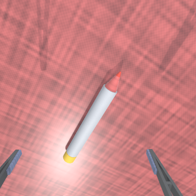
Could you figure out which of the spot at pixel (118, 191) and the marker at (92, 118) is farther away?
That would be the spot at pixel (118, 191).
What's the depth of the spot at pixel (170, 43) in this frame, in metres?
Roughly 0.123 m.
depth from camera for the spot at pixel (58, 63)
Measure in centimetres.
Roughly 13.1 cm from the viewpoint.
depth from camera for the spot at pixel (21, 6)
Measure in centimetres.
Roughly 11.3 cm.
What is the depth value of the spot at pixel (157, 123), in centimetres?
15.9 cm, roughly.
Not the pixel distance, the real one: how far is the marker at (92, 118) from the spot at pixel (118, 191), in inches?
Estimated: 5.2 in.
